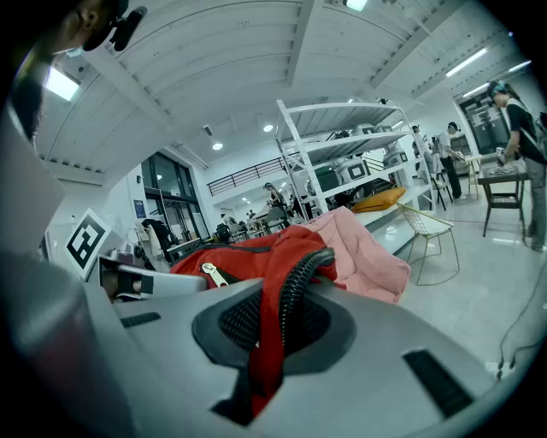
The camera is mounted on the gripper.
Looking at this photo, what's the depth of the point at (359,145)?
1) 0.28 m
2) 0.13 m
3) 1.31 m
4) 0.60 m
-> 3
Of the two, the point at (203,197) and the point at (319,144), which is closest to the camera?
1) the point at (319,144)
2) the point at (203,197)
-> 1
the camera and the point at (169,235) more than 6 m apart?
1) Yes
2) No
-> 2
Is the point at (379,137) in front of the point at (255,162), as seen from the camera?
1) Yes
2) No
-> 1
